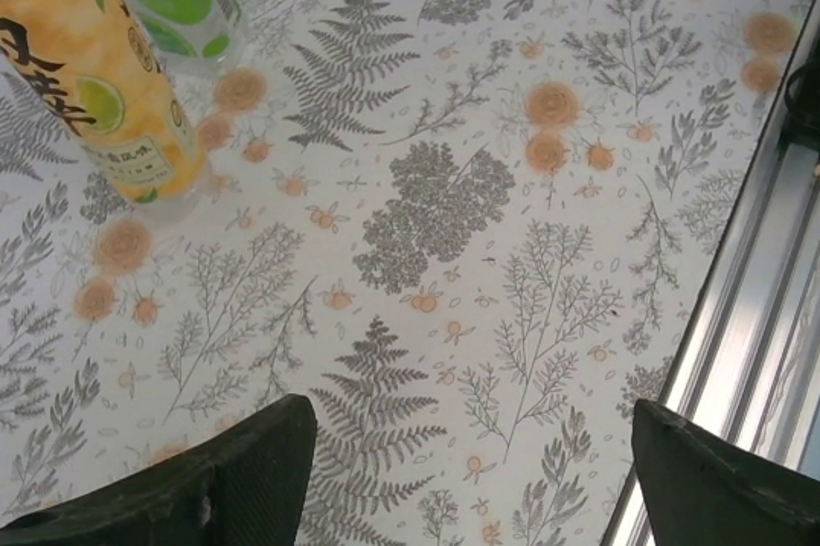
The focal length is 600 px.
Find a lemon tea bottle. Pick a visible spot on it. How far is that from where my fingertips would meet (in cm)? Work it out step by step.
Where the fingertips would meet: pixel (470, 409), depth ~ 14.9 cm
Lemon tea bottle: pixel (60, 23), depth ~ 26.6 cm
Ahead = object depth - fingertip depth = 26.6 - 14.9 = 11.7 cm
Right of the fingertips ~ -18.4 cm
Down from the fingertips ~ -15.8 cm
Distance = sqrt(ahead**2 + right**2 + down**2) = sqrt(11.7**2 + (-18.4)**2 + (-15.8)**2) = 26.9 cm
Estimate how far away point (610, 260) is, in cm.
40.7
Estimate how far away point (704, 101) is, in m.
0.44
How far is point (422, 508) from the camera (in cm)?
36.5
